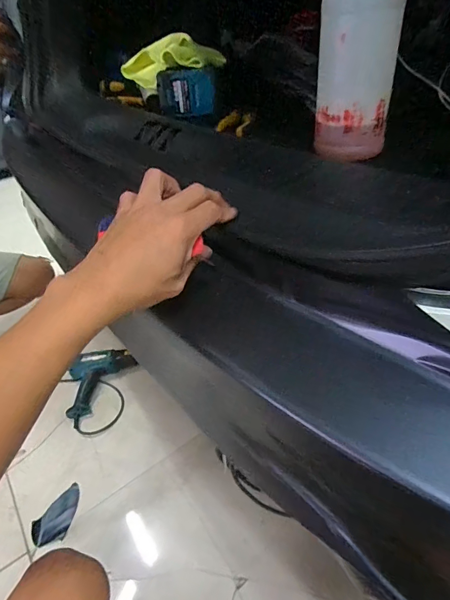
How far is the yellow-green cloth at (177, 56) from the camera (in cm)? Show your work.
Opposite edges: (120, 71), (226, 60)
True size ≈ 20.8 cm
Size in the image = √((226 - 120)² + (71 - 60)²) = 107 px
Focal length ≈ 390 px
Distance from the camera = focal length · true size / size in the image = 390 · 20.8 / 107 = 75.8 cm
